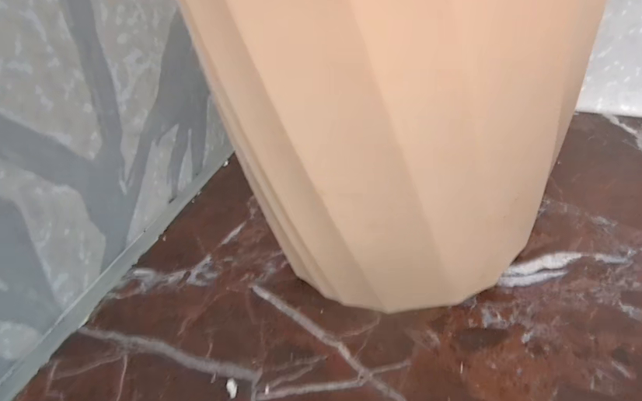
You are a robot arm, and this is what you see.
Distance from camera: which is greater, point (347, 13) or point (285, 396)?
point (285, 396)
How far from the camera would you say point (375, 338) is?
0.262 metres
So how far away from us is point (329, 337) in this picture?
0.268 metres
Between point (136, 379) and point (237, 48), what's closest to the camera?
point (237, 48)
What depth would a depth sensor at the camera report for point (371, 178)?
0.204 metres
